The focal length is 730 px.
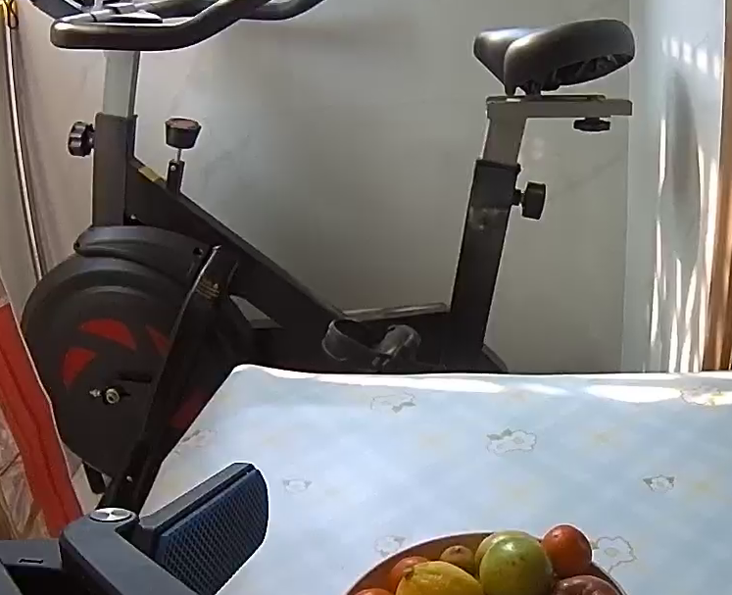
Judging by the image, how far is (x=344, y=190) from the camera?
1358mm

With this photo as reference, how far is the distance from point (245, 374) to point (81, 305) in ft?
1.652

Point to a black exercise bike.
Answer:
[279,262]

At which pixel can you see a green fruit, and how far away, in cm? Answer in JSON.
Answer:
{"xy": [515, 567], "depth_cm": 40.3}

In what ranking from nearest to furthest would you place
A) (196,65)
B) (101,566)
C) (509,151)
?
1. (101,566)
2. (509,151)
3. (196,65)

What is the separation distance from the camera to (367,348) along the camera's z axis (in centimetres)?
91.8

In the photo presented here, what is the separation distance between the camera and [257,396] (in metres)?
0.769

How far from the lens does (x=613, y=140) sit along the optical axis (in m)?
1.247

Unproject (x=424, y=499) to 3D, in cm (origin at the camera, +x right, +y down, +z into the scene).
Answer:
(4.5, 16.6, 58.4)

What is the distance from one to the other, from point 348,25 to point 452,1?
187 mm

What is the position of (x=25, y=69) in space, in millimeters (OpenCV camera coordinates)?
(-722, -457, 1343)

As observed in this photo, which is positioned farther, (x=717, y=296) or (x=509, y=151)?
(x=509, y=151)

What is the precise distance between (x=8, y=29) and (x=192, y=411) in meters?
0.852

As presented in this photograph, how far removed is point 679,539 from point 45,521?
31.56 inches

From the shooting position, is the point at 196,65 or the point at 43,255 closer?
the point at 196,65

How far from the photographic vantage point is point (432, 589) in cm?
40.9

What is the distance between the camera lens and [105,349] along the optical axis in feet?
3.949

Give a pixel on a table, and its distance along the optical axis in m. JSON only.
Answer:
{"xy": [563, 448], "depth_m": 0.617}

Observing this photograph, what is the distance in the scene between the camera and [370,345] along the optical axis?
0.949m

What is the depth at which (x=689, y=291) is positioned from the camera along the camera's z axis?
0.891 meters
